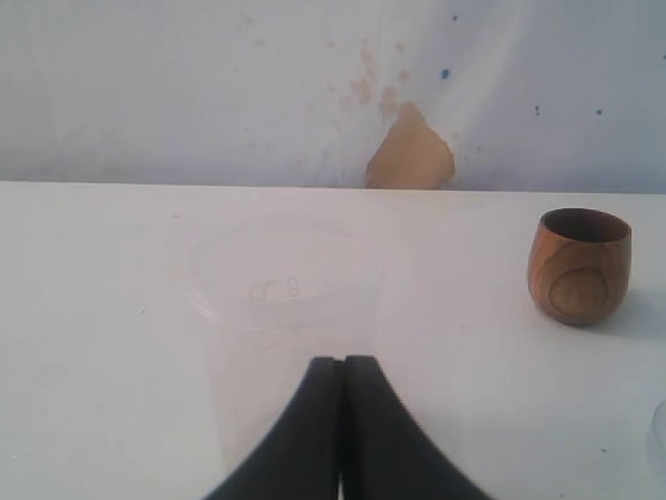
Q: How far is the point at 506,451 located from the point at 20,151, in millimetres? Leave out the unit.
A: 739
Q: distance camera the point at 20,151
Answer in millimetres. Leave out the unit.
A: 805
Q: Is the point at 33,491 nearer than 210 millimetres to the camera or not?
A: No.
